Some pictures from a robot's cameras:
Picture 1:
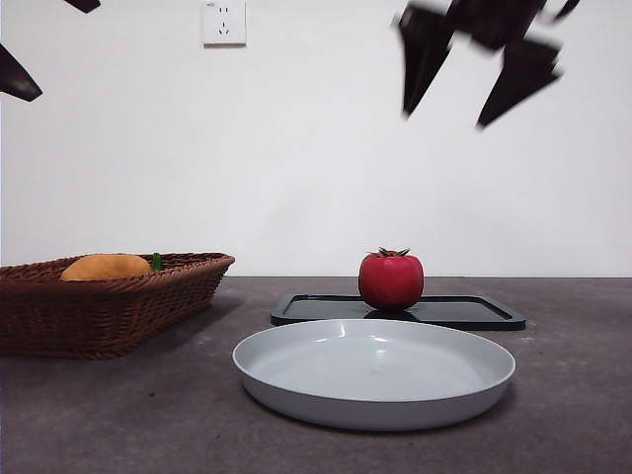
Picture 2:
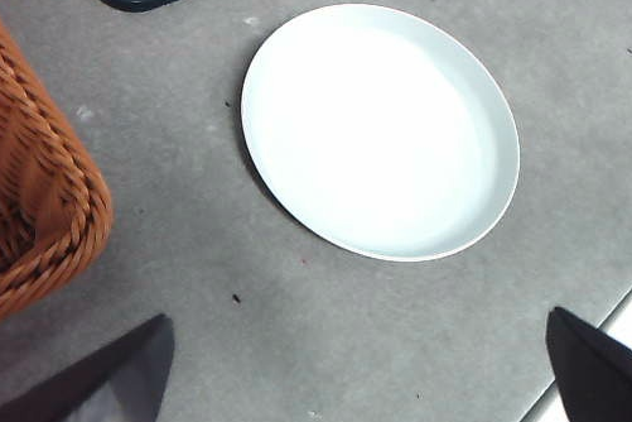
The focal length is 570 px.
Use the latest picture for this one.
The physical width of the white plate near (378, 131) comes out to 18.8 cm.
